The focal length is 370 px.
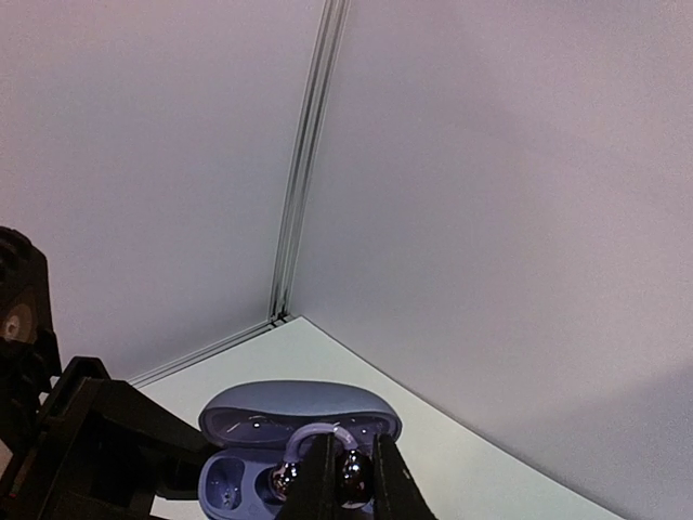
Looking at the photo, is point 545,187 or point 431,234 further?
point 431,234

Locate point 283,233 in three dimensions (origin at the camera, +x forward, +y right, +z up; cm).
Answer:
(75.5, -13.4, 5.2)

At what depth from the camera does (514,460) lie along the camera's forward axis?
53.9cm

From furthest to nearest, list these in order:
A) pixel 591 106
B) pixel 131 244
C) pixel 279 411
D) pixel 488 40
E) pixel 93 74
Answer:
pixel 131 244, pixel 488 40, pixel 591 106, pixel 93 74, pixel 279 411

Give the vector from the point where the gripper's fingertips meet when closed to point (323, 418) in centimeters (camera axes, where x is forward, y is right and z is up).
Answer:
(0.8, -0.9, 0.6)

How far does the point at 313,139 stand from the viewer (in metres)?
0.674

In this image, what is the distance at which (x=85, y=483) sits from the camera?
0.088 meters

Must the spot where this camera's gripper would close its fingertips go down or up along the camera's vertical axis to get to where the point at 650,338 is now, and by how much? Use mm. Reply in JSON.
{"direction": "down", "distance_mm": 57}

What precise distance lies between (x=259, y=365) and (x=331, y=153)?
412 mm

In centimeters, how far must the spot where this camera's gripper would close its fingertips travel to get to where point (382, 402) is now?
1.9

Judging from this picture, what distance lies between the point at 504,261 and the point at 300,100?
17.85 inches

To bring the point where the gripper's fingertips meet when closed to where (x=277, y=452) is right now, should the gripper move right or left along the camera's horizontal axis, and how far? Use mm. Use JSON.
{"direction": "left", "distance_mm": 23}

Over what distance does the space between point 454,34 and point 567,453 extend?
0.697 m

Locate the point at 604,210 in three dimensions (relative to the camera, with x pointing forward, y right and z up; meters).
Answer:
(0.401, 0.335, 0.063)

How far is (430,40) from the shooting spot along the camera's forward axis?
1.622 ft

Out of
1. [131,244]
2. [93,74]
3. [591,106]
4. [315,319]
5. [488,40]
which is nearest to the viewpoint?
[93,74]

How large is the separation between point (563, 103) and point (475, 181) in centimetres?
17.3

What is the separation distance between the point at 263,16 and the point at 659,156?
60.3cm

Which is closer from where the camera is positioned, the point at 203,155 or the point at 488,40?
the point at 488,40

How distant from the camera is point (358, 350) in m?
0.729

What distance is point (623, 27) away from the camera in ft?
1.040

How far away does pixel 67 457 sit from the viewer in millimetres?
84

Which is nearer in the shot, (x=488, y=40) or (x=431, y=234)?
(x=488, y=40)

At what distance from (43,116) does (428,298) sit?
619 millimetres

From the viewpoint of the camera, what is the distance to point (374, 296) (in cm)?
67.4

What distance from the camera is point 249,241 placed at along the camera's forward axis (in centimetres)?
69.5

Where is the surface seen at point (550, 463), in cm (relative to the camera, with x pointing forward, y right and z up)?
(50.9, 35.2, -35.5)
